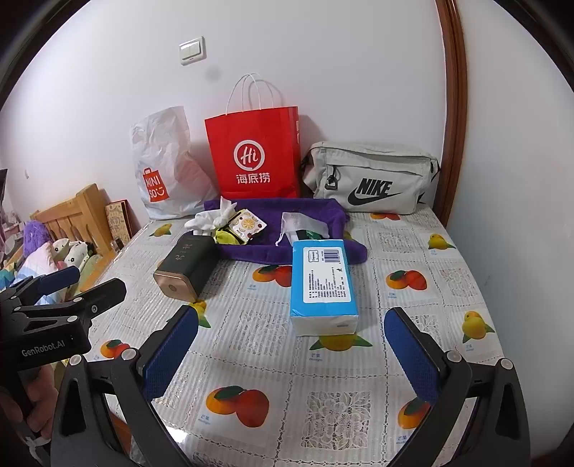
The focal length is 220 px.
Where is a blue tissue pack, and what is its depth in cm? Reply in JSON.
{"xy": [323, 307], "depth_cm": 27.5}
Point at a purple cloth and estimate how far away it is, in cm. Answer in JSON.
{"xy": [262, 250], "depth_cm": 41.9}
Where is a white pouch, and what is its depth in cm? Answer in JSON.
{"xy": [174, 187], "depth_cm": 52.3}
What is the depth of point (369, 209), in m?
0.557
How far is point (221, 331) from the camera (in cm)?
31.3
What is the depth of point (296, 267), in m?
0.337
